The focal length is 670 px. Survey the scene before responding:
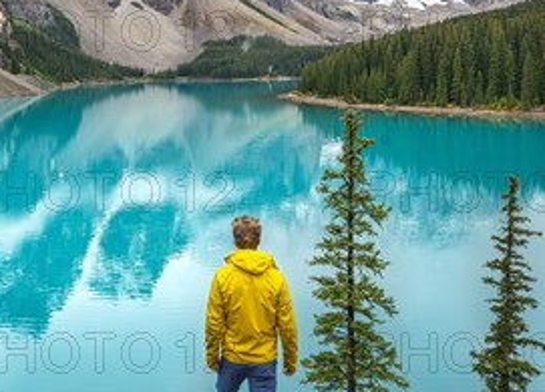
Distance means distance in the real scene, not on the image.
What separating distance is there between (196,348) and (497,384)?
12.2 meters

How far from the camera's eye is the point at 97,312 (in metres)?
31.2

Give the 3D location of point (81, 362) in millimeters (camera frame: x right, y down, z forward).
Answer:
(-7302, 6318, 25236)

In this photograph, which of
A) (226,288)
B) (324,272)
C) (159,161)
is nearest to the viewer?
(226,288)

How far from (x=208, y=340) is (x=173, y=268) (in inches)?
1189

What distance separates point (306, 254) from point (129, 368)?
647 inches

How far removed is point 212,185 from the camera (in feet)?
205

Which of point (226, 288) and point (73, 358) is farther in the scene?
point (73, 358)

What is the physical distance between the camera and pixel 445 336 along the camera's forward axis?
94.6 feet

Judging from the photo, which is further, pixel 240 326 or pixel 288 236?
pixel 288 236

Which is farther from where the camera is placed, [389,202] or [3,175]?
[3,175]

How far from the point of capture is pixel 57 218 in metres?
49.7

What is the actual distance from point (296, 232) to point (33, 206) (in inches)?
897

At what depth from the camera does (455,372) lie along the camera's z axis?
25756mm

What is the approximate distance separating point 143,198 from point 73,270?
20.0 m

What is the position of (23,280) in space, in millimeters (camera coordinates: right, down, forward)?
(-13632, 4665, 35339)

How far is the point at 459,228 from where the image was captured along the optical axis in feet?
154

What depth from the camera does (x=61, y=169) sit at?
69.2m

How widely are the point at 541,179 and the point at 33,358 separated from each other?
51.6m

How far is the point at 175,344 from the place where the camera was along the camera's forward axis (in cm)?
2735

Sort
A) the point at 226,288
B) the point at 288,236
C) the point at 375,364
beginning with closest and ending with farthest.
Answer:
the point at 226,288 < the point at 375,364 < the point at 288,236

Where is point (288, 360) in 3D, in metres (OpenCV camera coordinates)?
(0.14, 2.00, 8.65)

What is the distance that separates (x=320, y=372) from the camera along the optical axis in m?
17.5
